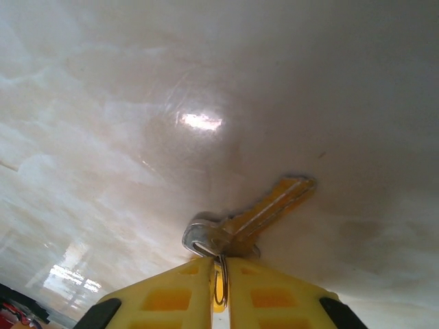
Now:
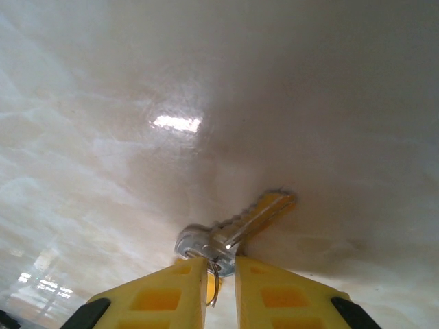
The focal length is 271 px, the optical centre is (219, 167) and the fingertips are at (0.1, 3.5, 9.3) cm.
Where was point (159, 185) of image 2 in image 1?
[177, 157]
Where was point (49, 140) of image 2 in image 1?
[60, 108]
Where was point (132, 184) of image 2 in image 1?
[148, 158]
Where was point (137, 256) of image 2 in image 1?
[155, 243]
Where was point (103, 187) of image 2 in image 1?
[118, 162]
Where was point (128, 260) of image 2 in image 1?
[146, 248]
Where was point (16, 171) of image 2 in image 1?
[31, 148]
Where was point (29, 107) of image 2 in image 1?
[37, 68]
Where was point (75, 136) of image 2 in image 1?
[85, 101]
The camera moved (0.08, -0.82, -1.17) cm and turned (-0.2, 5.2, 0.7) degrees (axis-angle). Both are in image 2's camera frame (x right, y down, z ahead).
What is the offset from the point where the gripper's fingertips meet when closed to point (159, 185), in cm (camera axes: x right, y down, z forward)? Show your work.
Same point in image 1: (177, 157)
Lens distortion: small
Without the rotation = (177, 157) rotated by (0.2, -5.2, -0.7) degrees = (151, 157)
Disparity in y = 157 - 185 = -28 px
Pixels from centre = 157 - 167 = -10 px
Depth = (focal length * move down - pixels from centre * move ahead) / disparity = (271 * (-0.82) - (-10) * (-1.17)) / (-28) = (-222.22 - 11.7) / (-28) = -233.92 / (-28) = 8.4 cm
Right of the camera = (x - centre x) * depth / focal length = (159 - 219) * 8.4 / 271 = -1.9 cm
Down from the camera = (y - centre y) * depth / focal length = (185 - 167) * 8.4 / 271 = 0.6 cm
From the fingertips = (right, down, depth) - fingertips = (-1.9, 0.6, 8.4) - (0.1, 3.5, 9.3) = (-2.0, -2.9, -0.9) cm
Between the fingers? no
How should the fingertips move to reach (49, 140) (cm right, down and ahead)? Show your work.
Same point in image 1: (60, 108)
Lens distortion: small
Without the rotation = (60, 108) rotated by (0.2, -5.2, -0.7) degrees = (24, 106)
Disparity in y = 106 - 140 = -34 px
Pixels from centre = 106 - 167 = -61 px
Depth = (focal length * move down - pixels from centre * move ahead) / disparity = (271 * (-0.82) - (-61) * (-1.17)) / (-34) = (-222.22 - 71.37) / (-34) = -293.59 / (-34) = 8.6 cm
Right of the camera = (x - centre x) * depth / focal length = (49 - 219) * 8.6 / 271 = -5.4 cm
Down from the camera = (y - centre y) * depth / focal length = (140 - 167) * 8.6 / 271 = -0.9 cm
From the fingertips = (right, down, depth) - fingertips = (-5.4, -0.9, 8.6) - (0.1, 3.5, 9.3) = (-5.5, -4.4, -0.7) cm
Between the fingers? no
